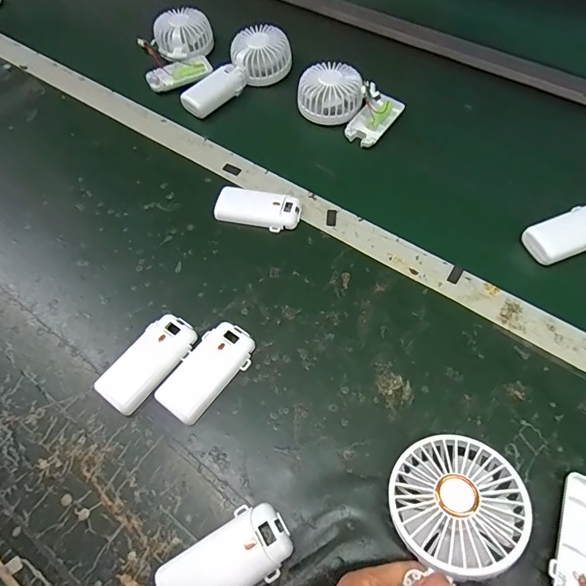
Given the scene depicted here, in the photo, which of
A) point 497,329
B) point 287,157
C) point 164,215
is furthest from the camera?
point 287,157

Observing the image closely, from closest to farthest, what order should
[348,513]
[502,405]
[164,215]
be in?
1. [348,513]
2. [502,405]
3. [164,215]

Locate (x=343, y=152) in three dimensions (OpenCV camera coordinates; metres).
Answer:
(0.069, -0.193, 0.574)

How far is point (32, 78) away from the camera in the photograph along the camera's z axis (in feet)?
2.140

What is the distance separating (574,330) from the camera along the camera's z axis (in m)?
0.388

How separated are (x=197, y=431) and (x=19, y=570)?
6.07 inches

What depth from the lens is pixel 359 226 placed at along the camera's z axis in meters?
0.466

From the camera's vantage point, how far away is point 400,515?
0.908 ft

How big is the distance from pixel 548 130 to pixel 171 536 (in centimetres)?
63.4

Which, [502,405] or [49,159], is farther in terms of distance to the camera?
[49,159]

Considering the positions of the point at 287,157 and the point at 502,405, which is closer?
the point at 502,405

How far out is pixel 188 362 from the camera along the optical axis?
37.5cm

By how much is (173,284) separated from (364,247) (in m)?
0.205

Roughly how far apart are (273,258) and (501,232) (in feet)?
0.970

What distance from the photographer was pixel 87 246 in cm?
46.2

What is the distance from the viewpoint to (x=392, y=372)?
37.4 centimetres

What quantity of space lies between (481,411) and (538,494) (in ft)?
0.233

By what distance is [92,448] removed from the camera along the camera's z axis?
34.6cm

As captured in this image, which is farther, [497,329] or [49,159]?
[49,159]

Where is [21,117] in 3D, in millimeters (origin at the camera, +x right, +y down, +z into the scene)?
(-381, -247, 591)

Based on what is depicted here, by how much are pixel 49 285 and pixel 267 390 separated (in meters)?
0.258

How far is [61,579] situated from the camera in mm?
299

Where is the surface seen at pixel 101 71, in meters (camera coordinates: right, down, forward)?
(-0.408, -0.472, 0.900)
